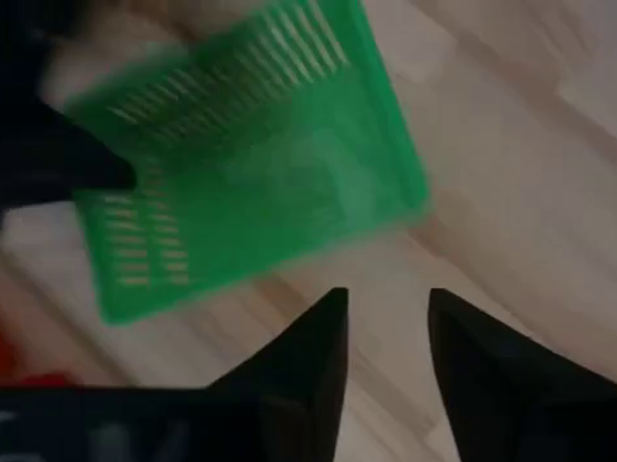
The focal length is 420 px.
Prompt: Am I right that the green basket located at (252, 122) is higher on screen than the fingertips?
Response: yes

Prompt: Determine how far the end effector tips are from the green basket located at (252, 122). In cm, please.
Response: approximately 21.8 centimeters

